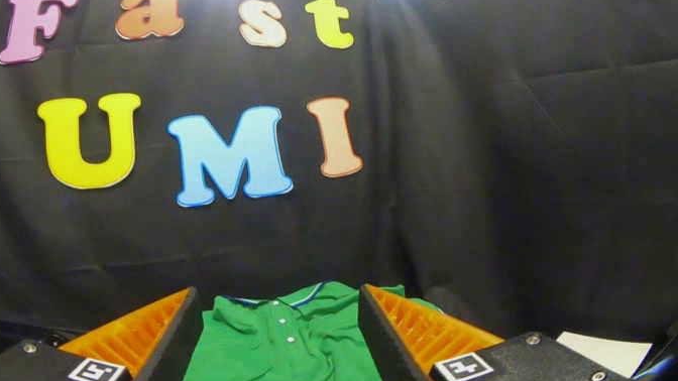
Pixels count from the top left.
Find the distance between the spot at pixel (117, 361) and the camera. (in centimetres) 7.5 centimetres
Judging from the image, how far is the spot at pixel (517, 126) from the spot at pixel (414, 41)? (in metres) 0.545 metres
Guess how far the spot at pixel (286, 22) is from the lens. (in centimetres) 102.9 centimetres
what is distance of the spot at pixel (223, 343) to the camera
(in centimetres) 37.0 centimetres
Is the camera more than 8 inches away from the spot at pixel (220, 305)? yes
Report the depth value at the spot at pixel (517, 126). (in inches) 32.9 inches
